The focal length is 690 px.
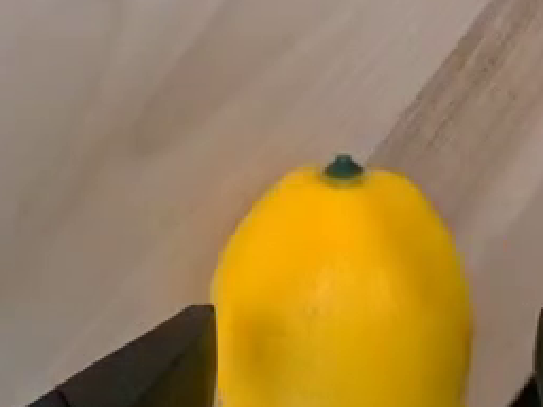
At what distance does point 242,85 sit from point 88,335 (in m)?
0.06

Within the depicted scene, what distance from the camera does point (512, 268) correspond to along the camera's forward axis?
18.7 cm

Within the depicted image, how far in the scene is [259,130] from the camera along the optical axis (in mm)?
146

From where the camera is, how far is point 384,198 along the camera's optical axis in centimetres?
12.2

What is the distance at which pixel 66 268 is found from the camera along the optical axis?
0.457ft

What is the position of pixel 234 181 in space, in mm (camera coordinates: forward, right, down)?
(147, -8, -5)

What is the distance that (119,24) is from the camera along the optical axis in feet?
0.42

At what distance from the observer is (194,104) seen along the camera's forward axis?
0.456 feet

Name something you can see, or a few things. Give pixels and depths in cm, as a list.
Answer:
- yellow lemon (344, 333): 11.2 cm

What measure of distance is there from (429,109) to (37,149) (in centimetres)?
8.7

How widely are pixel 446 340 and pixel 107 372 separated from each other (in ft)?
0.21

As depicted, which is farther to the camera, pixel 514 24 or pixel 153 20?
pixel 514 24

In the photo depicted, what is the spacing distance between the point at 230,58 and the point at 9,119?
43mm

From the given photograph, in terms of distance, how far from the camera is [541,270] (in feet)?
0.63

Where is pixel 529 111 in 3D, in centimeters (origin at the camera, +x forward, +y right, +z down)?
(17.2, 6.5, -2.3)

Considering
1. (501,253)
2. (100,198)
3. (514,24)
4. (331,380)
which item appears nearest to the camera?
(331,380)

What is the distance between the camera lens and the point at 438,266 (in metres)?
0.12
